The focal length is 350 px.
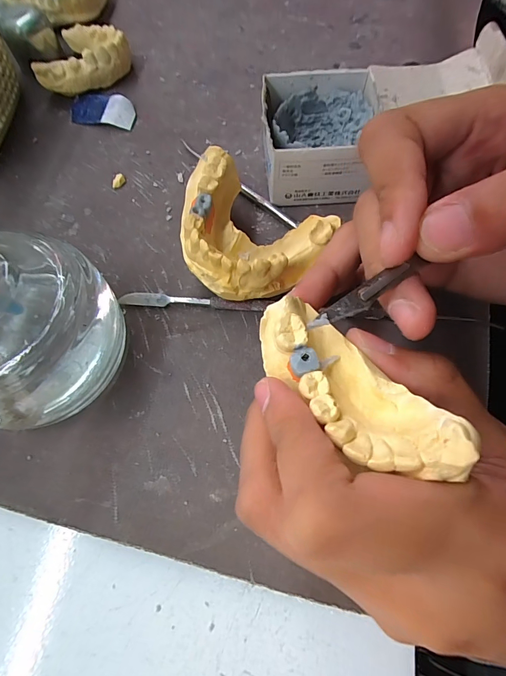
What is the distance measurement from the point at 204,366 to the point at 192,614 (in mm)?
91

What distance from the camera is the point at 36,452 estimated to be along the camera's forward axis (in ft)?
0.472

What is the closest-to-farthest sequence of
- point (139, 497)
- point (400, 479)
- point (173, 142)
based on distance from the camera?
1. point (400, 479)
2. point (139, 497)
3. point (173, 142)

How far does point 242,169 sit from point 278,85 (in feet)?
0.143

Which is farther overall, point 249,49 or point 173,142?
point 249,49

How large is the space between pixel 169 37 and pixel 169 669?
34.9 cm

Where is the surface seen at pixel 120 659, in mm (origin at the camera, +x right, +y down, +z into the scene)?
(-45, 110, 121)

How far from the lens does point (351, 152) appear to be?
0.161 metres

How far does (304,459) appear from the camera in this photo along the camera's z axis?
0.076 metres

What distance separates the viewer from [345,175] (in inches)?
6.77

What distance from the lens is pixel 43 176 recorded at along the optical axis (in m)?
0.202

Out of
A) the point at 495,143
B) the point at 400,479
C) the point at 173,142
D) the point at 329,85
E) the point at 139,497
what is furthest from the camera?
the point at 173,142

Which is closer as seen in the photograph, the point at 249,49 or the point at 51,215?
the point at 51,215

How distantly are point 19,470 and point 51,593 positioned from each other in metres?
0.046

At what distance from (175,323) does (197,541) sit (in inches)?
3.56

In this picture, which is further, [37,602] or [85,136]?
[85,136]

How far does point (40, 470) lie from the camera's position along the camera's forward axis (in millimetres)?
140

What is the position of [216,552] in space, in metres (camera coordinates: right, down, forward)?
(-0.013, 0.077, 0.127)

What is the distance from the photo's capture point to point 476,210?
93 millimetres

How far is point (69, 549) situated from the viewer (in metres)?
0.133

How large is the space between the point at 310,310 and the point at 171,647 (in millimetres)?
125

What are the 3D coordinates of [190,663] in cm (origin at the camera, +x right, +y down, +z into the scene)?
(-2.1, 11.1, 12.0)

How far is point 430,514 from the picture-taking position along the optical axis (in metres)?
0.070
